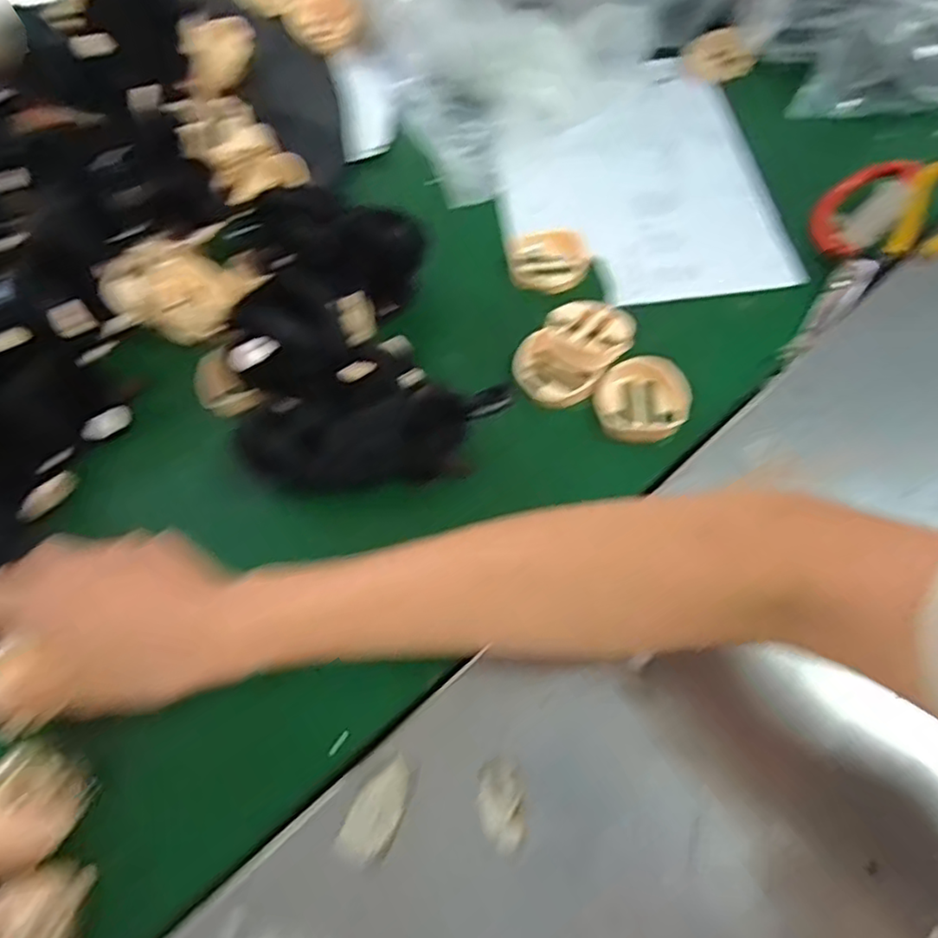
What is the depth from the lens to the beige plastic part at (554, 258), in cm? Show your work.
Edges: (507, 261), (592, 261)
True size across the view ≈ 6.7 cm
Apparent size = 592 - 507 = 85 px
Focal length ≈ 630 px
Depth = focal length * true size / apparent size = 630 * 6.7 / 85 = 49.7 cm
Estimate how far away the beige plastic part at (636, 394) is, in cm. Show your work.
Edges: (592, 399), (692, 399)
True size across the view ≈ 6.9 cm
Apparent size = 692 - 592 = 100 px
Depth = focal length * true size / apparent size = 630 * 6.9 / 100 = 43.5 cm
